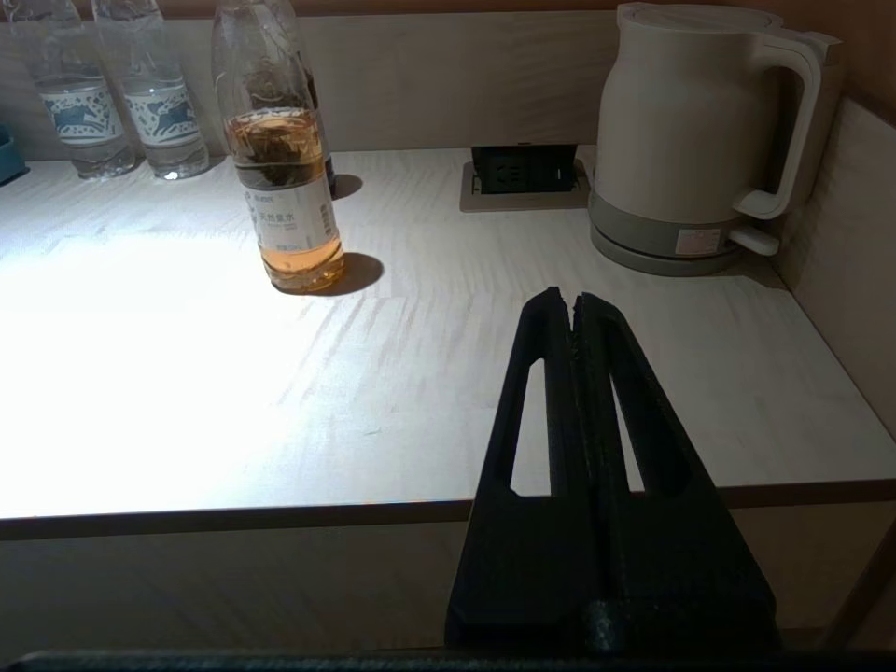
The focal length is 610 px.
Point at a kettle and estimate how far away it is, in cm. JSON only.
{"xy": [689, 99], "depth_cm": 42.3}
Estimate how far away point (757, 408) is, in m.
0.382
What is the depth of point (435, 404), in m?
0.387
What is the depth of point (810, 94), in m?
0.382
